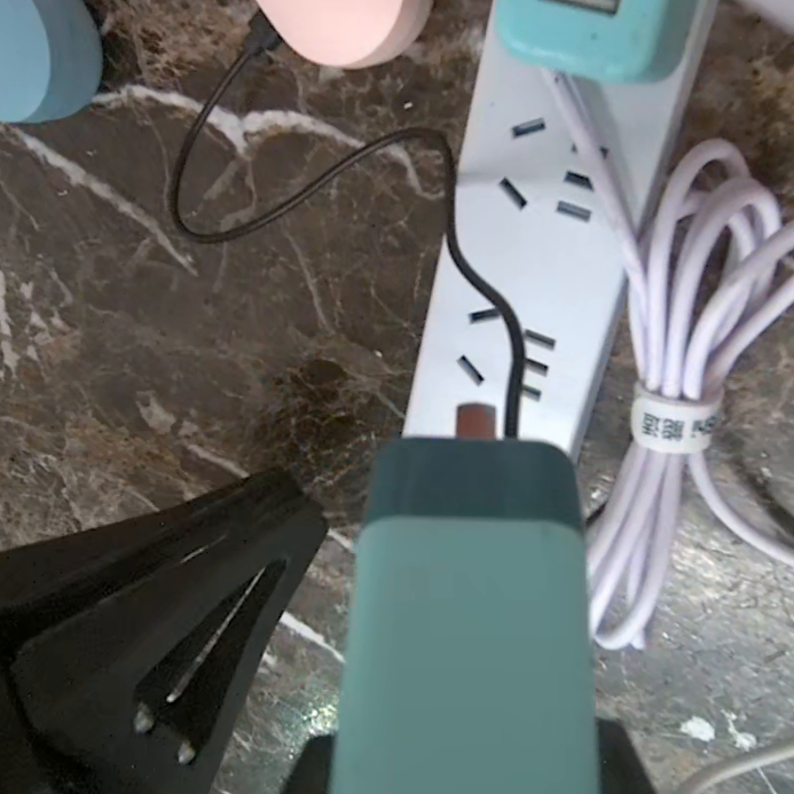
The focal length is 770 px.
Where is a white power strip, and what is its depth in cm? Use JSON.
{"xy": [540, 244], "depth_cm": 17.3}
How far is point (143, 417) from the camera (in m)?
0.28
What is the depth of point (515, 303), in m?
0.18
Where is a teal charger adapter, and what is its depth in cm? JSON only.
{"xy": [463, 755], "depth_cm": 7.3}
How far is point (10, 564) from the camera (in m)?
0.19
